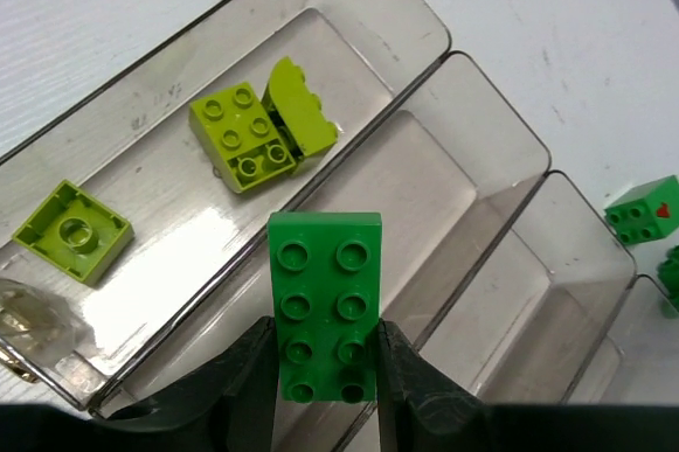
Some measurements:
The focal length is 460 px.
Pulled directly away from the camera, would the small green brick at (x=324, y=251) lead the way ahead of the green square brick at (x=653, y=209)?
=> no
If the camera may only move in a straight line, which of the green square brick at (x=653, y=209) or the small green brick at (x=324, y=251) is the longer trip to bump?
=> the green square brick
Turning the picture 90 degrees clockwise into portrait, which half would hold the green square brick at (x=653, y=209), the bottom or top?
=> bottom
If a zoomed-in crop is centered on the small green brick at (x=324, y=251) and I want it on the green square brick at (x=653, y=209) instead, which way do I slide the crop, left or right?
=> right
